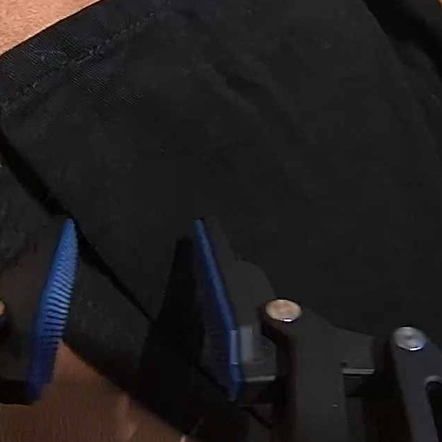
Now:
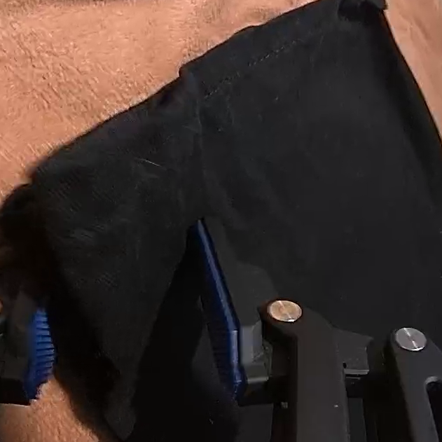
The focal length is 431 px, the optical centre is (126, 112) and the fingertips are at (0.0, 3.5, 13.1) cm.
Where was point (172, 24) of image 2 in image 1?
out of view
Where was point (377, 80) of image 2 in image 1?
out of view
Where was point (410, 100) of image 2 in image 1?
[410, 5]
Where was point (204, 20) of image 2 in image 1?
out of view
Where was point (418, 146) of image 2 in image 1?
[431, 51]
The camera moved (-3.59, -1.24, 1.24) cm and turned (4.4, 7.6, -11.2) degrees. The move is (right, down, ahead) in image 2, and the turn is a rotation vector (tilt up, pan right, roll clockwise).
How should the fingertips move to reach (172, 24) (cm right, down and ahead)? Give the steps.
Same point in image 1: out of view, so can't triangulate
Depth by eye: about 14.0 cm
Right of the camera = (x - centre x) * depth / focal length = (172 - 126) * 14.0 / 431 = 1.5 cm
Down from the camera = (y - centre y) * depth / focal length = (24 - 112) * 14.0 / 431 = -2.9 cm
From the fingertips = (right, down, depth) - fingertips = (1.5, -2.9, 14.0) - (0.0, 3.5, 13.1) = (1.5, -6.4, 0.9) cm
Between the fingers? no
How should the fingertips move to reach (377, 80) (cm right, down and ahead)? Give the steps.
Same point in image 1: out of view, so can't triangulate
Depth by eye: about 19.1 cm
Right of the camera: about 12.7 cm
Down from the camera: about -1.6 cm
From the fingertips = (right, down, depth) - fingertips = (12.7, -1.6, 19.1) - (0.0, 3.5, 13.1) = (12.7, -5.1, 6.0) cm
Between the fingers? no
